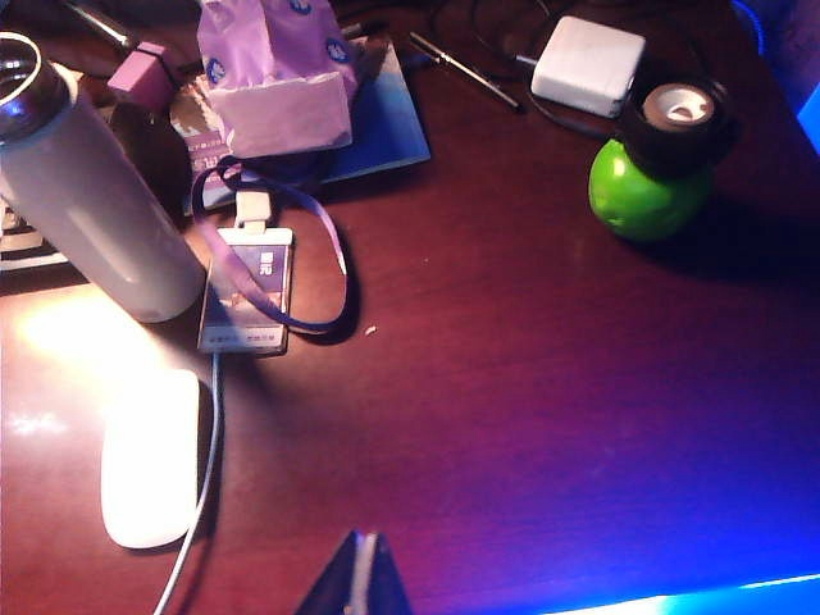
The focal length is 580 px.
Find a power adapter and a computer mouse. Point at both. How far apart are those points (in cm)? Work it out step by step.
Power adapter: at (586, 64), depth: about 49.4 cm
Computer mouse: at (149, 458), depth: about 36.8 cm
Offset across the image: about 43.2 cm
Depth offset = 49.4 - 36.8 = 12.6 cm
Total distance = sqrt(offset across the image^2 + depth offset^2) = sqrt(43.2^2 + 12.6^2) = 45.0 cm
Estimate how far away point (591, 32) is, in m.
0.511
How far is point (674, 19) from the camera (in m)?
0.559
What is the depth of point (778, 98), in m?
0.508
